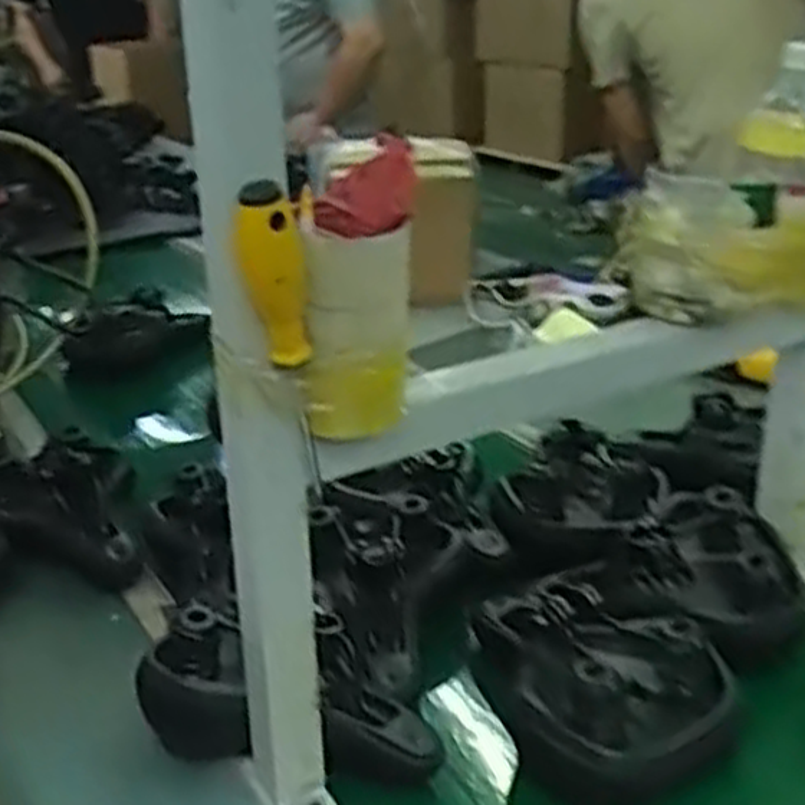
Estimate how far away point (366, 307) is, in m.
0.644
